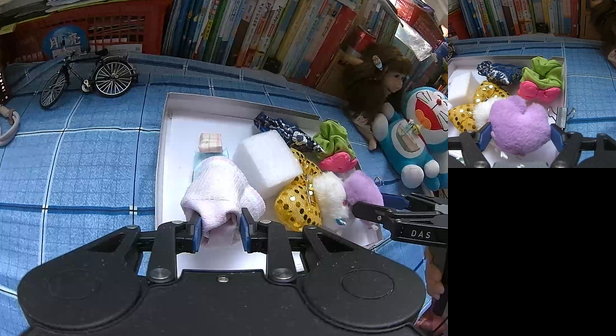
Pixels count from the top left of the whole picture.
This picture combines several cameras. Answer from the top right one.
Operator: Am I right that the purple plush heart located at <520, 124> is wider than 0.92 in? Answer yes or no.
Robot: yes
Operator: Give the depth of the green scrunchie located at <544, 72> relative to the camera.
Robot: Somewhere near 9.0 in.
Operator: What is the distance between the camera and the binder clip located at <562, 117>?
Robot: 7.2 in.
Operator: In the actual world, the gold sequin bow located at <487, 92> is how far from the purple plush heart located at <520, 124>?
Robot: The distance is about 5.1 in.
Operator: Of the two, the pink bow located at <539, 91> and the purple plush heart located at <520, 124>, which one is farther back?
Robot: The pink bow is deeper.
